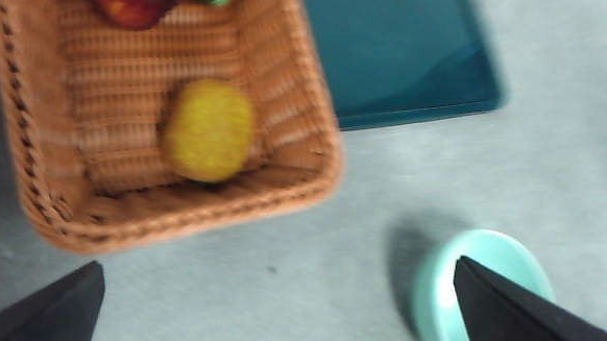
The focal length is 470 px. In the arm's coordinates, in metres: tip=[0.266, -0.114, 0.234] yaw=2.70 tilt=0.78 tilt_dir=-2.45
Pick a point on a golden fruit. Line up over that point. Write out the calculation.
Golden fruit: at (209, 128)
Spot straight below the gripper: (156, 303)
Offset right in the image ≈ 0.014 m
Offset up in the image ≈ 0.104 m
Image right, in the arm's axes = (cos(yaw), sin(yaw)) = (cos(2.70), sin(2.70)) = (-0.904, 0.427)
Image up, in the arm's axes = (-sin(yaw), cos(yaw)) = (-0.427, -0.904)
Move = offset right × image right + offset up × image up = 0.014 × (-0.904, 0.427) + 0.104 × (-0.427, -0.904) = (-0.057, -0.088) m
Target = tip + move = (0.266, -0.114) + (-0.057, -0.088) = (0.209, -0.202) m
Length of the move = √((-0.057)² + (-0.088)²) = 0.105 m
Lined up before the move (within 0.02 m)? 0.105 ≥ 0.02, so no
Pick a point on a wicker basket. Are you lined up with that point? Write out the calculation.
Wicker basket: at (317, 130)
Spot straight below the gripper: (156, 303)
Offset right in the image ≈ 0.091 m
Offset up in the image ≈ 0.114 m
Image right, in the arm's axes = (cos(yaw), sin(yaw)) = (cos(2.70), sin(2.70)) = (-0.904, 0.427)
Image up, in the arm's axes = (-sin(yaw), cos(yaw)) = (-0.427, -0.904)
Move = offset right × image right + offset up × image up = 0.091 × (-0.904, 0.427) + 0.114 × (-0.427, -0.904) = (-0.131, -0.064) m
Target = tip + move = (0.266, -0.114) + (-0.131, -0.064) = (0.135, -0.178) m
Length of the move = √((-0.131)² + (-0.064)²) = 0.146 m
Lined up (within 0.02 m)? 0.146 ≥ 0.02, so no
